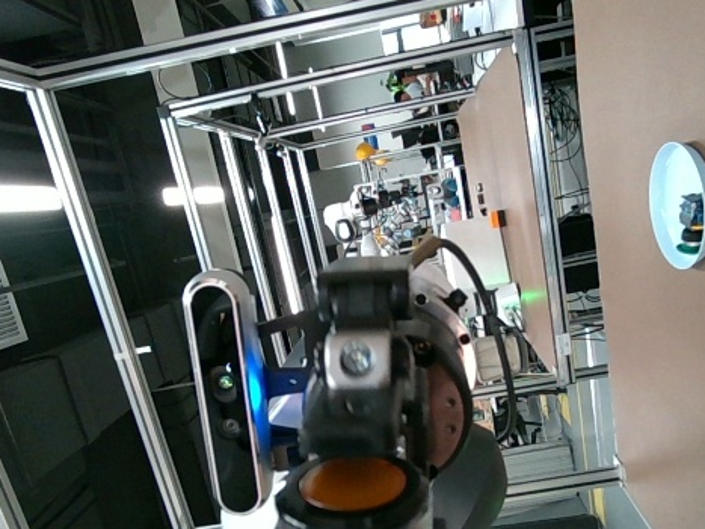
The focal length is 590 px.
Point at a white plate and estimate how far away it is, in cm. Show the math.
Pixel: (681, 171)
Edges: (683, 144), (683, 268)
Size in pixels = 268 − 144 = 124 px
Actual size ≈ 17.8 cm
Distance = focal length × actual size / size in pixels = 590 × 17.8 / 124 = 84.7 cm
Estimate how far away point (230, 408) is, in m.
0.267
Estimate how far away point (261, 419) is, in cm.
27.0
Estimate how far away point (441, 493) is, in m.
0.437
